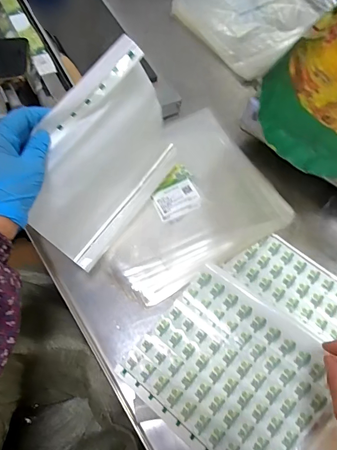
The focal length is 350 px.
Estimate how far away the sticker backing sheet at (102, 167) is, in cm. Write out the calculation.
Opposite edges: (153, 84), (35, 230)
Physical size ≈ 22.9 cm
Apparent size = √((153 − 35)² + (230 − 84)²) = 188 px
Depth = focal length × physical size / apparent size = 350 × 22.9 / 188 = 42.6 cm
